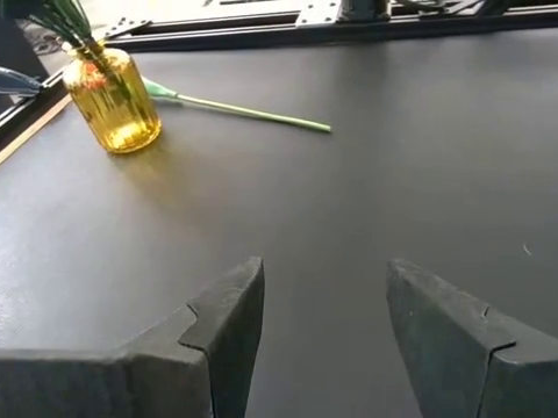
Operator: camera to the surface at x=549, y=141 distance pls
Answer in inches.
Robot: 10.7
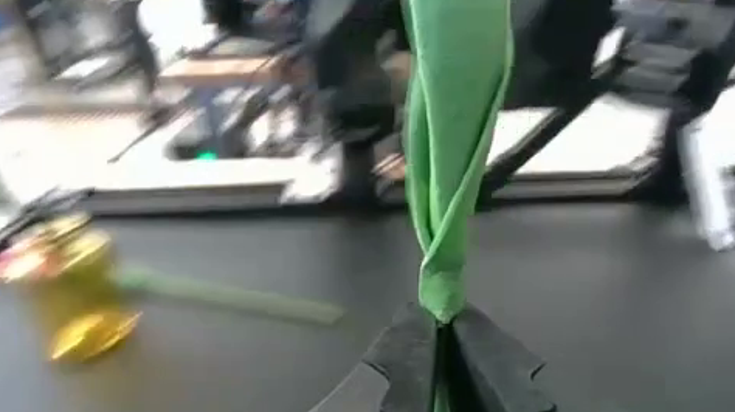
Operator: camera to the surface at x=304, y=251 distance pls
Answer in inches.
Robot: 19.7
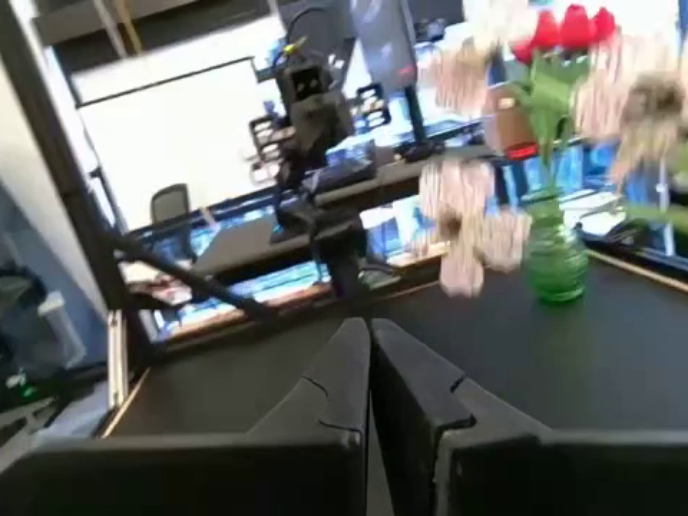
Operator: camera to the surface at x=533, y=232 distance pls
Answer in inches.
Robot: 22.7
